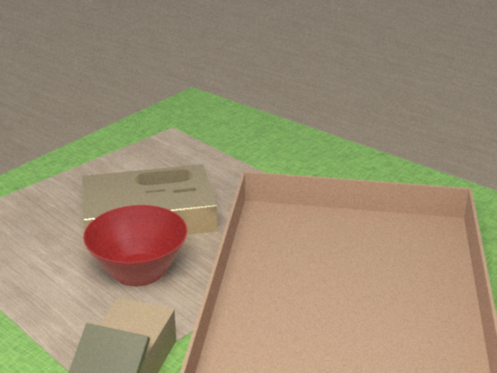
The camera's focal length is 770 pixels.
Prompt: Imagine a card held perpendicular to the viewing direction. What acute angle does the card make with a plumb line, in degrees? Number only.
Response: 31

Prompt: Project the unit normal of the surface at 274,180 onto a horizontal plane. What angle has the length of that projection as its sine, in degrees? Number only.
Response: 90

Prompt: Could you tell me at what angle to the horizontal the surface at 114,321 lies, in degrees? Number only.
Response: 0

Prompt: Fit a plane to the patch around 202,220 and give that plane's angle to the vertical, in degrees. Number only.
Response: 0

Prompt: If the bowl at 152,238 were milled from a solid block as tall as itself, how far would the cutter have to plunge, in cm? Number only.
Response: 5.1

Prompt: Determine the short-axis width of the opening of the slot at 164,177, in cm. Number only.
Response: 3.4

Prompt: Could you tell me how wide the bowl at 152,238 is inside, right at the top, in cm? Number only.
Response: 11.4

